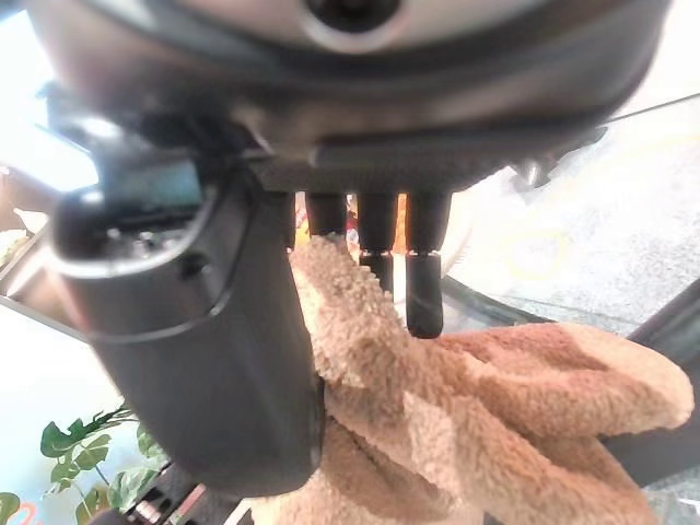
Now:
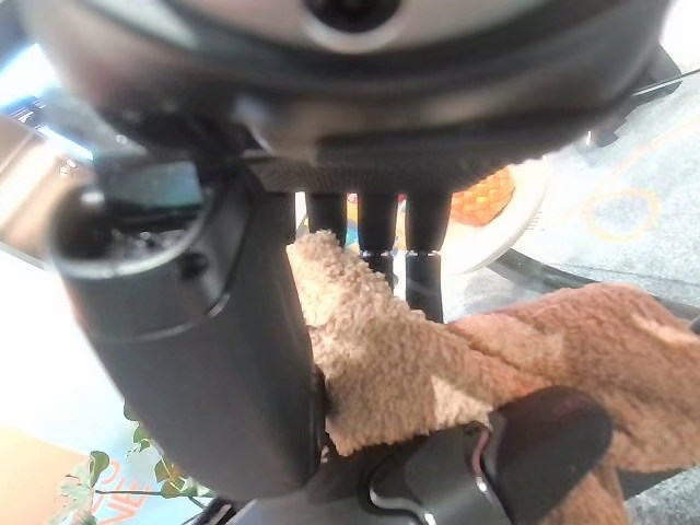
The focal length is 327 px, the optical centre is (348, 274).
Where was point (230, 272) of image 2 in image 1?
on the gripper
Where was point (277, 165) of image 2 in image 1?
on the gripper
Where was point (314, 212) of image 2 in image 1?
on the gripper
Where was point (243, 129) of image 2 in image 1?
on the gripper
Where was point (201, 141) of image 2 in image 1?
on the gripper
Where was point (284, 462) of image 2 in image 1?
on the gripper
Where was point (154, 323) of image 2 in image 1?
on the gripper
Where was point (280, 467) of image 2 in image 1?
on the gripper
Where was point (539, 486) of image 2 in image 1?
out of view
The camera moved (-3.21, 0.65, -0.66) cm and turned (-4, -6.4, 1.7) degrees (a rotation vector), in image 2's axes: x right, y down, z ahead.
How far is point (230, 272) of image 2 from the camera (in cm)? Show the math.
In image 1: it moves with the camera, so can't triangulate
Depth by eye ≈ 5.2 cm
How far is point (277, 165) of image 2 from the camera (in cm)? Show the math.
In image 1: it moves with the camera, so can't triangulate
Depth by eye ≈ 6.3 cm
